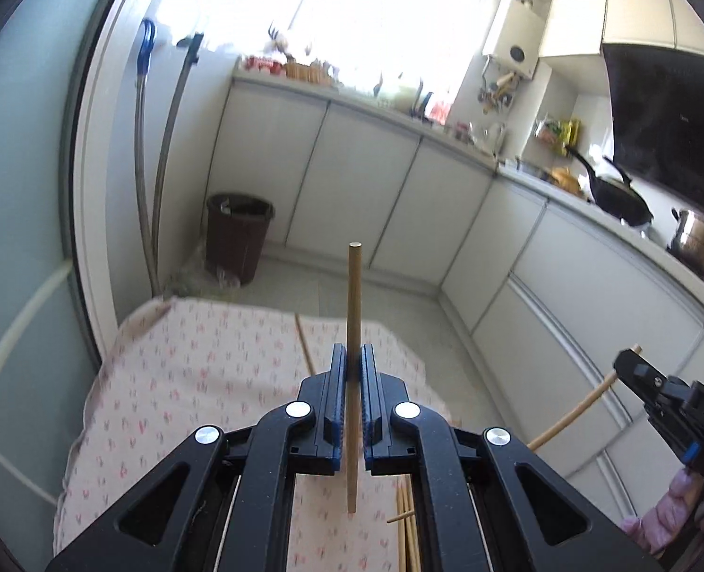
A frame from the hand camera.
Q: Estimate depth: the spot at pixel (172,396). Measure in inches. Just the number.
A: 14.0
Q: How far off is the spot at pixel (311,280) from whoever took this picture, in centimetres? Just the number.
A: 128.2
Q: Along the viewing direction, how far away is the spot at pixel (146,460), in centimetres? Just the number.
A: 25.5
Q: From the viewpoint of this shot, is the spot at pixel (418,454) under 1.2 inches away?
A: no
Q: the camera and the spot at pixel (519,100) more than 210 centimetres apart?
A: no
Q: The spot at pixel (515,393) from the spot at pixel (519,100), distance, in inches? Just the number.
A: 66.7
